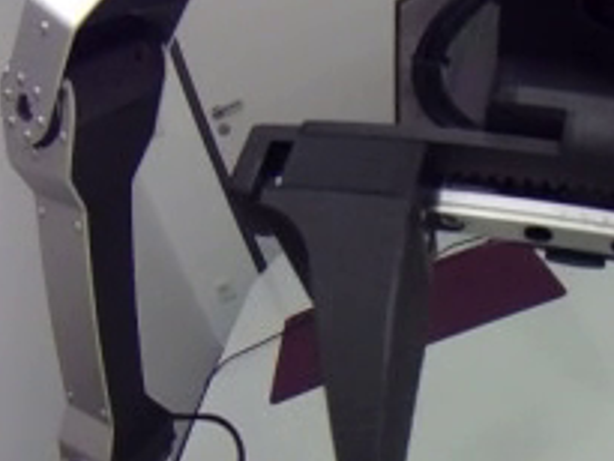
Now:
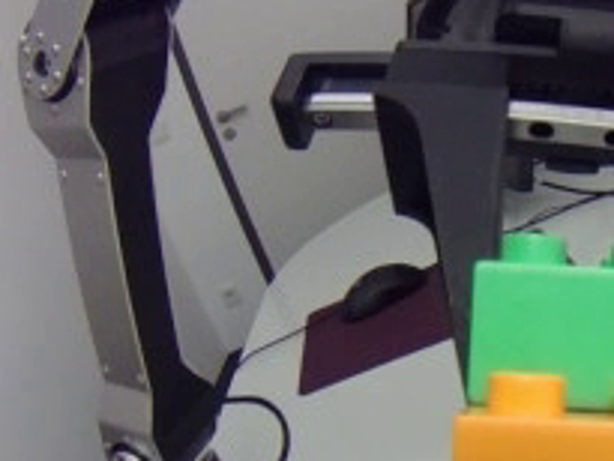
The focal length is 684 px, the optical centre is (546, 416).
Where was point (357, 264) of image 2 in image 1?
hidden
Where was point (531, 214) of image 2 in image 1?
hidden
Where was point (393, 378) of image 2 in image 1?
hidden
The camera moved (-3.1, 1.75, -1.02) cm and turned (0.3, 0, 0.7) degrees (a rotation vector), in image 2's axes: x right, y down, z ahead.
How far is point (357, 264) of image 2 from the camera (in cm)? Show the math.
In image 1: hidden, so can't triangulate
Depth by eye ≈ 105.0 cm
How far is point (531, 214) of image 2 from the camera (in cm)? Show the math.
In image 1: hidden, so can't triangulate
Depth by eye ≈ 101.5 cm
